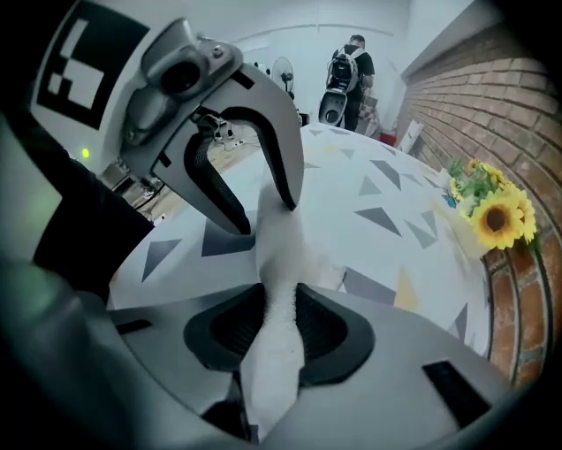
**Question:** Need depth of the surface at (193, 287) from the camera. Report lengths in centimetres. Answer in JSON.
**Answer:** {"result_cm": 12.3}

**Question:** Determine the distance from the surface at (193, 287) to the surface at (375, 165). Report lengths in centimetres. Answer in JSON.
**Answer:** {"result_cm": 40.9}

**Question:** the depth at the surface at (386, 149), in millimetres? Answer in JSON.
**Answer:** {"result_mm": 338}

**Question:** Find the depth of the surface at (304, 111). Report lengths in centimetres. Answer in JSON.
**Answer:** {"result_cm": 219.6}

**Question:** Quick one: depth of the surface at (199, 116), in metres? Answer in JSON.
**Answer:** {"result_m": 0.063}

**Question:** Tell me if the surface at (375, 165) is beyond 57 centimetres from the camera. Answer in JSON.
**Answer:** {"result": false}

